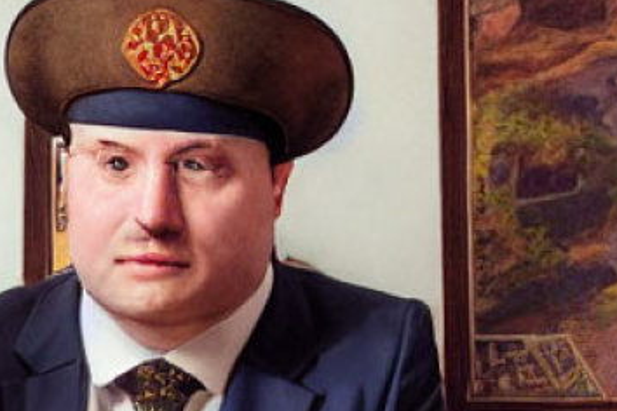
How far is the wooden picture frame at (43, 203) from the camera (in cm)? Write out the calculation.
Edge pixels: (28, 122), (28, 284)
Actual span ≈ 25.6 cm
Apparent span = 284 − 122 = 162 px
Focal length ≈ 1430 px
Depth = focal length × actual span ÷ apparent span = 1430 × 25.6 ÷ 162 = 226.0 cm
